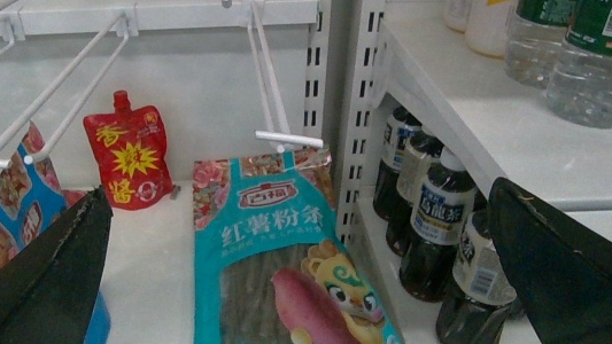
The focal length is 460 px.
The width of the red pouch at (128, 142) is 3.7 in.
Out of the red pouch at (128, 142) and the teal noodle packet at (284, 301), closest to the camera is the teal noodle packet.
